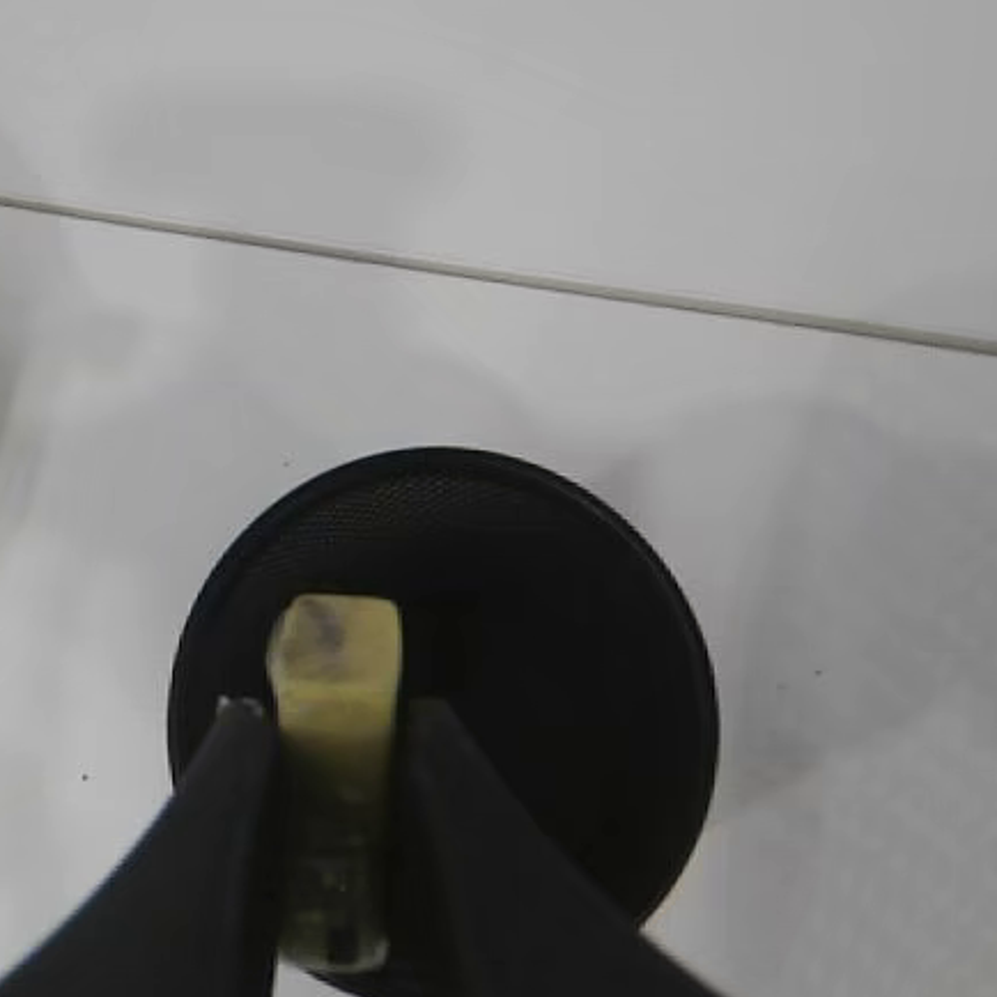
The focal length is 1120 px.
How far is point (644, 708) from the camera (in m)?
0.180
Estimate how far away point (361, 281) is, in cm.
31.2
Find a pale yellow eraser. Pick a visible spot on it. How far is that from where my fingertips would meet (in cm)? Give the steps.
Where the fingertips would meet: at (329, 735), depth ≈ 12.1 cm
Pale yellow eraser: at (338, 678), depth ≈ 10.7 cm
Forward = object depth - fingertip depth = 10.7 - 12.1 = -1.4 cm
Right of the fingertips ≈ 0.1 cm
Down from the fingertips ≈ -0.8 cm
Straight-line distance = sqrt(forward^2 + right^2 + down^2) = sqrt((-1.4)^2 + 0.1^2 + (-0.8)^2) = 1.6 cm
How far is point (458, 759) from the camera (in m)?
0.101
